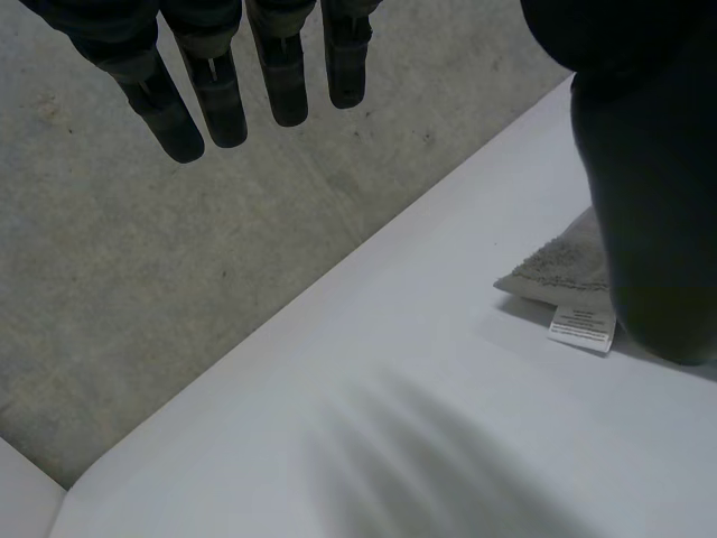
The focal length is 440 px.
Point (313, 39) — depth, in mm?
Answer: Approx. 681 millimetres
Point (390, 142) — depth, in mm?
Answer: Approx. 748 millimetres
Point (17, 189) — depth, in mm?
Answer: Approx. 562 millimetres
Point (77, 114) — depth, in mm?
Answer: Approx. 577 millimetres
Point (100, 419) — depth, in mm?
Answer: Approx. 626 millimetres
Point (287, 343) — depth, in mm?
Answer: Approx. 554 millimetres
